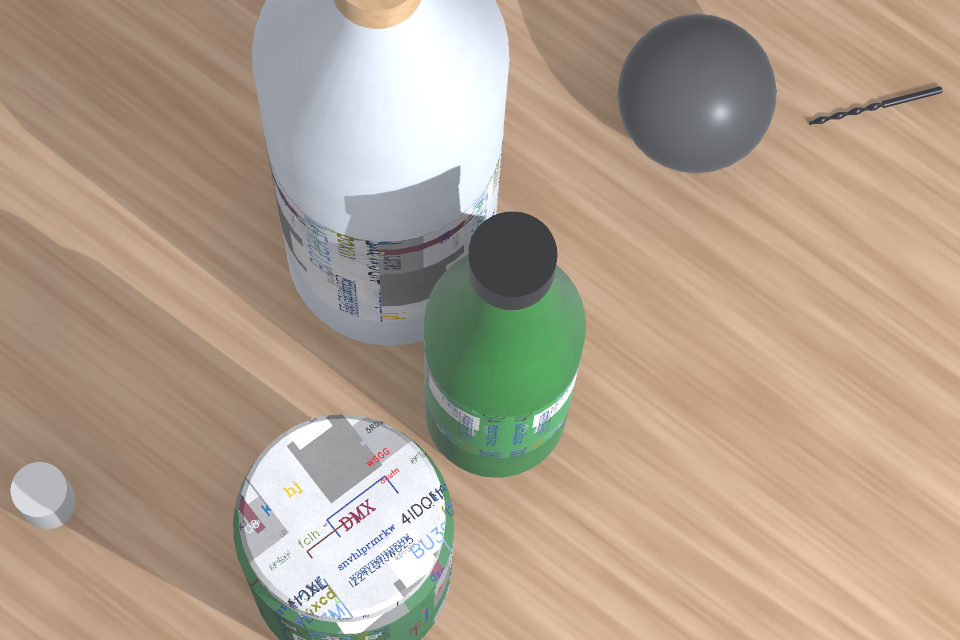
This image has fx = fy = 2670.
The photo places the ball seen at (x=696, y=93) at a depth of one hundred nine centimetres.
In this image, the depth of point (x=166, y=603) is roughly one hundred nine centimetres.
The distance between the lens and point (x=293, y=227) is one hundred two centimetres.
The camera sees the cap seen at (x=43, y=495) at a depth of one hundred eight centimetres.
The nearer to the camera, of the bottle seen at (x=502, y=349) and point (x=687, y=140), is the bottle seen at (x=502, y=349).
